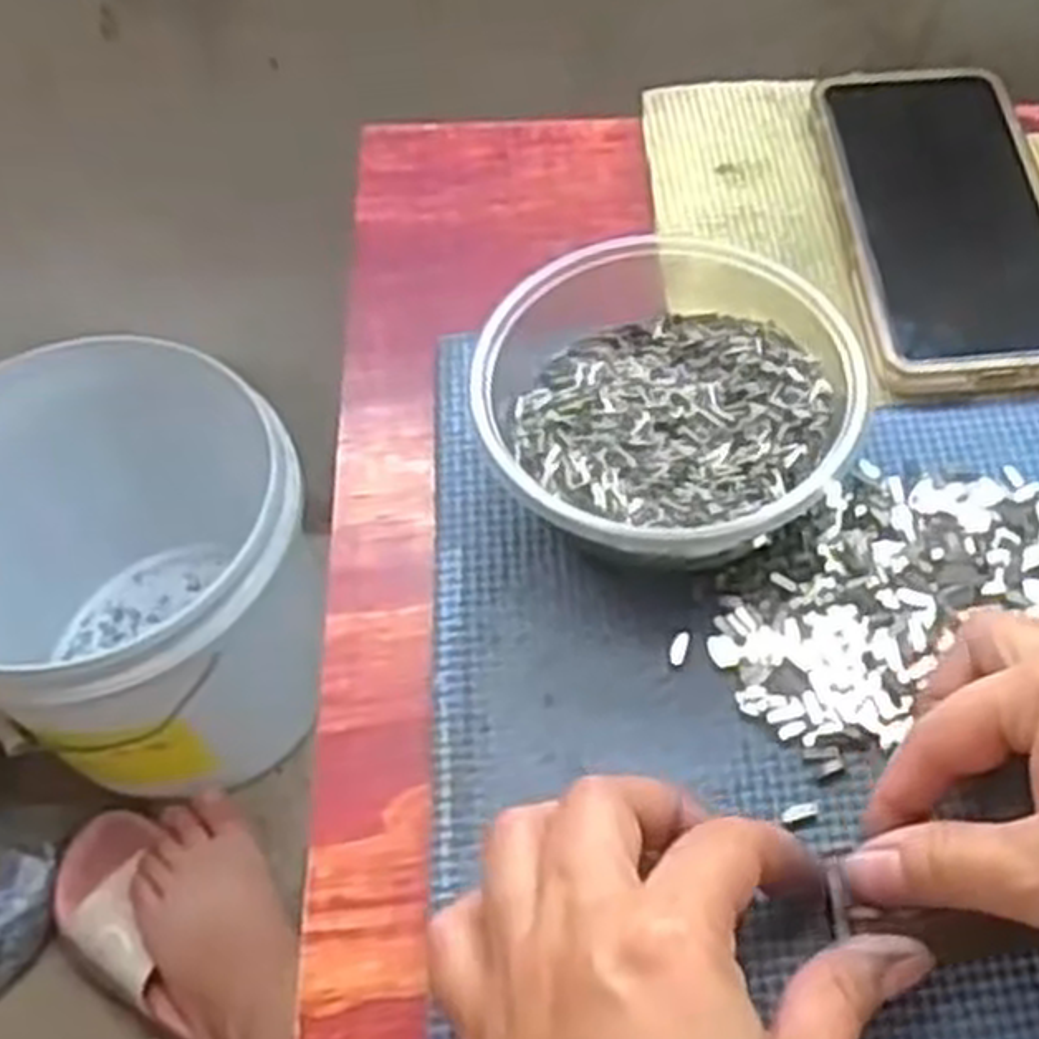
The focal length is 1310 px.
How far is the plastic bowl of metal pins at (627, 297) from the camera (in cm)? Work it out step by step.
Endpoints: (470, 398), (869, 398)
Physical span ≈ 12.2 cm
Span in the image = 869 − 470 = 399 px
Distance from the camera = focal length × physical span ÷ span in the image = 1310 × 12.2 ÷ 399 = 40.1 cm
